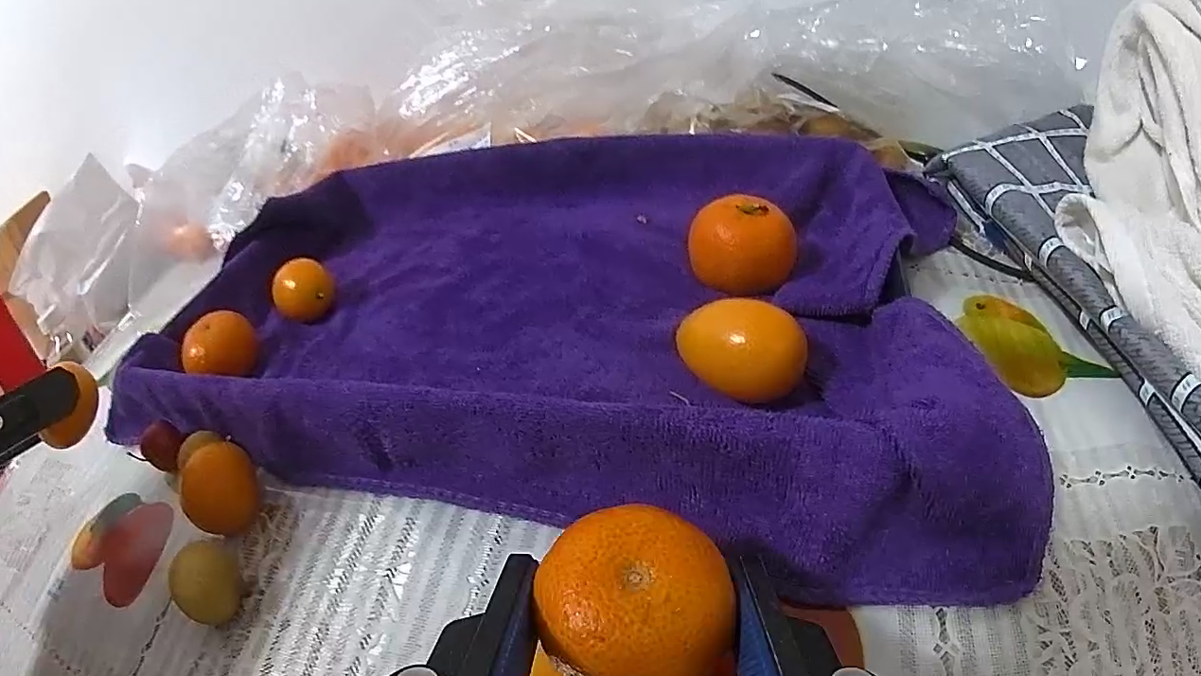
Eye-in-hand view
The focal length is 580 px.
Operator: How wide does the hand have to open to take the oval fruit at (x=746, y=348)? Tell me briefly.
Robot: The oval fruit at (x=746, y=348) has a width of 4.1 centimetres.
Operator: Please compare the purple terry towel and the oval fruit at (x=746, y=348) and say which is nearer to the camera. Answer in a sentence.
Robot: Between the purple terry towel and the oval fruit at (x=746, y=348), the one that comes first in depth is the oval fruit.
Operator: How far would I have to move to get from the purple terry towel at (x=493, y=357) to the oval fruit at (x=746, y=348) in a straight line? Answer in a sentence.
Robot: distance from the purple terry towel at (x=493, y=357) to the oval fruit at (x=746, y=348) is roughly 9.9 centimetres
